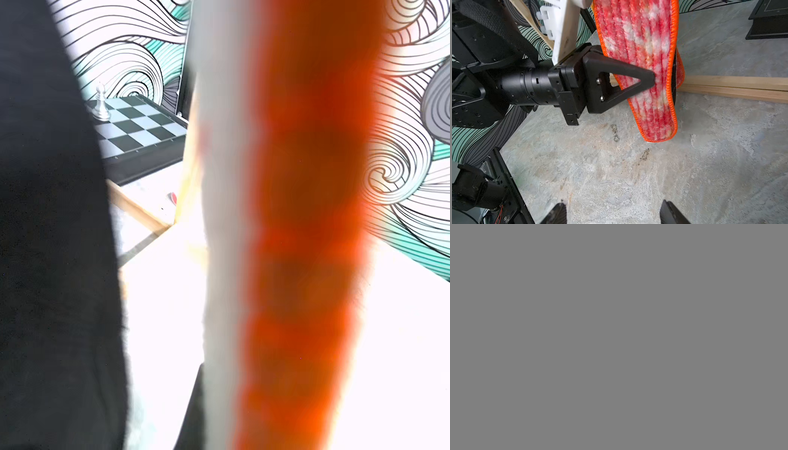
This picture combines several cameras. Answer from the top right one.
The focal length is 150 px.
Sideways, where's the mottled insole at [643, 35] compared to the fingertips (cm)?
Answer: I'd say 3.0 cm right.
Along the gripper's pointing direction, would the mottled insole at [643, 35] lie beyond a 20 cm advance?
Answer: Nope.
